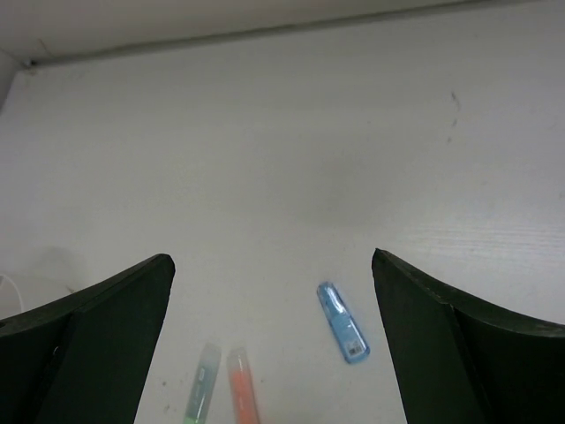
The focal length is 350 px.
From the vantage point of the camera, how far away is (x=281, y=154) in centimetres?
45.3

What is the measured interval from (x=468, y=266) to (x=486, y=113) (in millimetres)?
171

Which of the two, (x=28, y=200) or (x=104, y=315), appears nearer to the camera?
(x=104, y=315)

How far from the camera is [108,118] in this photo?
1.926 ft

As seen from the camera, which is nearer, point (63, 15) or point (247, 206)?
point (247, 206)

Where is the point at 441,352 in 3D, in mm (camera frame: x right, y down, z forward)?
(38, 34, 84)

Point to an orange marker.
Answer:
(240, 389)

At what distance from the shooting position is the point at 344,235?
0.396 m

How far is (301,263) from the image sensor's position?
15.90 inches

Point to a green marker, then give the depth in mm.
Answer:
(201,382), 399 mm

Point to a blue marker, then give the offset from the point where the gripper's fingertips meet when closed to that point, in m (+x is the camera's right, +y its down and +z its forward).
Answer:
[342, 321], offset (0.066, 0.092, 0.210)

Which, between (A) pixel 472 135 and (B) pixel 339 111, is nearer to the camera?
(A) pixel 472 135

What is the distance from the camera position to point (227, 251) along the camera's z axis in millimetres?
441

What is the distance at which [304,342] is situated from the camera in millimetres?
378

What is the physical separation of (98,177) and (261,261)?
1.066 feet

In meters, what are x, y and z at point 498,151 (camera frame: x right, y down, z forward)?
(0.226, -0.066, 0.365)

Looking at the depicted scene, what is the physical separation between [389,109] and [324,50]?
0.134 m

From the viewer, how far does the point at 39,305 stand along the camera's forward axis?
0.421 m

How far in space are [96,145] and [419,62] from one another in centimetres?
50.9

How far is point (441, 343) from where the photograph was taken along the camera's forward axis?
3.33 inches
